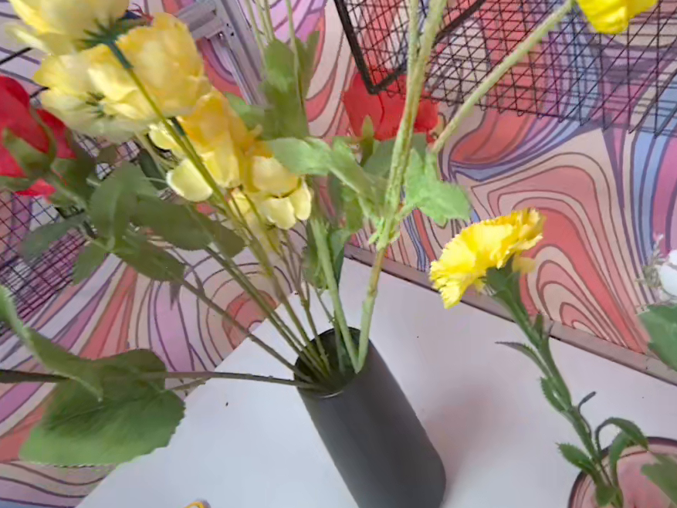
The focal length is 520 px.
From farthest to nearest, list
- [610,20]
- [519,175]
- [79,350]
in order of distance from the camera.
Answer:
[79,350] → [519,175] → [610,20]

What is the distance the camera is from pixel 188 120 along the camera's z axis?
336 mm

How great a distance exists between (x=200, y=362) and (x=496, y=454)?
51.9cm

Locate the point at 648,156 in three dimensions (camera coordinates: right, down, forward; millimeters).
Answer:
(287, -86, 445)

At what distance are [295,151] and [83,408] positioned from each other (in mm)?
193

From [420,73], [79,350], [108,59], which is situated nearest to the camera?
[420,73]

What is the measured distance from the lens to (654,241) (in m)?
0.482

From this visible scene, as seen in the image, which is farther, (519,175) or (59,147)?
(519,175)

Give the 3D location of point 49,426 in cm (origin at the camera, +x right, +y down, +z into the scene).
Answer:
(-16.5, 9.6, 33.4)

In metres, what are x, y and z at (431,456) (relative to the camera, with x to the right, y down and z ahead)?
(0.096, 0.193, 0.505)

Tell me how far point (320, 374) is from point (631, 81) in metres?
0.356

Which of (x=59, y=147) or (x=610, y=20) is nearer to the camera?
(x=610, y=20)

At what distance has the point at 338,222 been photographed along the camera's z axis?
43.7 cm

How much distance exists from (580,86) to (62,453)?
478 mm

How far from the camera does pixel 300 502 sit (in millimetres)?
591

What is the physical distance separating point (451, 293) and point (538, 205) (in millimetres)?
329

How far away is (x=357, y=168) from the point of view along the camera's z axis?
299 millimetres

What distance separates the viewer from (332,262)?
43.9cm

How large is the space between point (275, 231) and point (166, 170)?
0.088 meters

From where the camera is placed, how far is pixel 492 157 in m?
0.589

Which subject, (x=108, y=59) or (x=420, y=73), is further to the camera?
(x=108, y=59)

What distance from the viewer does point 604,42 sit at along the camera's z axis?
425 mm

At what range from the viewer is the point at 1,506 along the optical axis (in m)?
0.738
